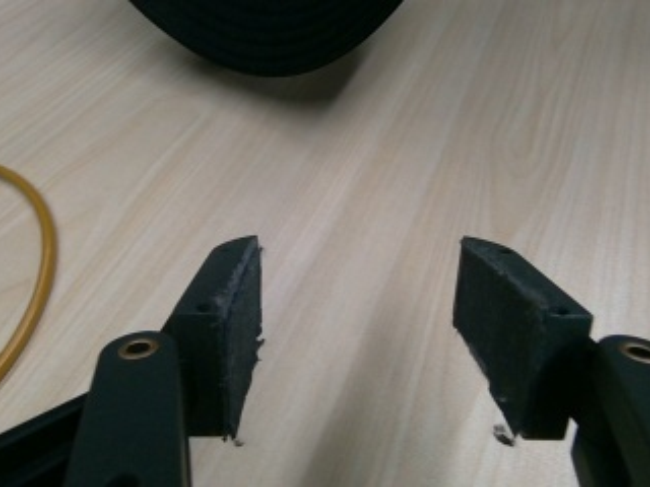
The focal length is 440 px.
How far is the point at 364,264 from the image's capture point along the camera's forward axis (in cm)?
17.9

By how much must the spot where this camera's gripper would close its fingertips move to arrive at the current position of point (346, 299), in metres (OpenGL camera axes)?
(0.000, -0.014, -0.056)

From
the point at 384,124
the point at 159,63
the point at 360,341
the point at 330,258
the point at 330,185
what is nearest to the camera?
the point at 360,341

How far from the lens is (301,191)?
201 millimetres

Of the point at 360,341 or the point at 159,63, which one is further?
the point at 159,63

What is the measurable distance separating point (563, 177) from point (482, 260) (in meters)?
0.143

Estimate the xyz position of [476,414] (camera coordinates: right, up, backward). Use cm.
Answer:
(5.0, -5.7, -14.5)

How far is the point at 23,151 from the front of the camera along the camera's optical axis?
21.7 cm

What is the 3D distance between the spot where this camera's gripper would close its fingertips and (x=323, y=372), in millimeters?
55

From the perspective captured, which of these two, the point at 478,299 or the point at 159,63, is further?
the point at 159,63

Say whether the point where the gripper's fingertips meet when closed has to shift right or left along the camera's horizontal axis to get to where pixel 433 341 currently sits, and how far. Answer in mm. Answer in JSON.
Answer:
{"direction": "right", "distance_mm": 31}

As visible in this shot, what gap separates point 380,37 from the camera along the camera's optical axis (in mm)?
273

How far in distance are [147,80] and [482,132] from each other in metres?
0.186

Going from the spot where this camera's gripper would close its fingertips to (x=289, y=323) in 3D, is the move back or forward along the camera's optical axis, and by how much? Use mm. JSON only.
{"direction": "forward", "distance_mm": 51}

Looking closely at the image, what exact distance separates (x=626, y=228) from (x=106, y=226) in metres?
0.224

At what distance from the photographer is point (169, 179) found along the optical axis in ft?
0.674

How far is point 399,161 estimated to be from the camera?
0.212 meters

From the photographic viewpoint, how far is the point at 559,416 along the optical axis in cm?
7.5

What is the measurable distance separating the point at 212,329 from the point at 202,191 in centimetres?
14.0

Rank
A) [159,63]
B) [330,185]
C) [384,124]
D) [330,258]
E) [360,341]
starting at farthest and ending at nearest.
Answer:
[159,63] > [384,124] > [330,185] > [330,258] > [360,341]

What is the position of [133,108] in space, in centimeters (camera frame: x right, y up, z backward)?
(-10.3, 7.3, -23.5)

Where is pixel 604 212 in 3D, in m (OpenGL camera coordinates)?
(0.123, 0.014, -0.193)

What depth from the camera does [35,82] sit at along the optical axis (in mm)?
249

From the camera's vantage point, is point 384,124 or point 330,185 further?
point 384,124

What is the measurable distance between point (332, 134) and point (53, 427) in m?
0.184

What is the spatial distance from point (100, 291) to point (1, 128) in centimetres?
12.5

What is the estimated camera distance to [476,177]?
20.6 centimetres
